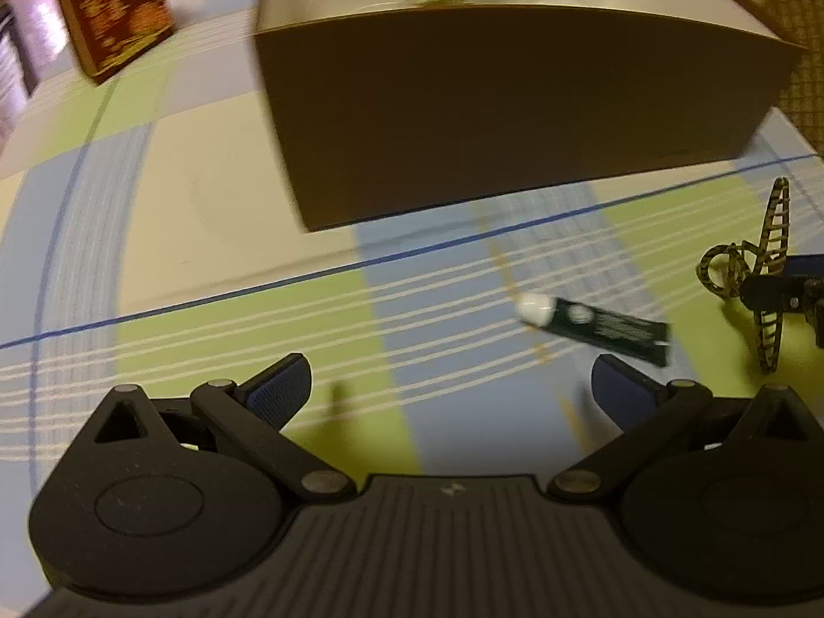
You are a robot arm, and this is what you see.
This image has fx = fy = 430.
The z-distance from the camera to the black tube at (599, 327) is 0.20 meters.
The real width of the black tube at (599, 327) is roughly 0.02 meters.
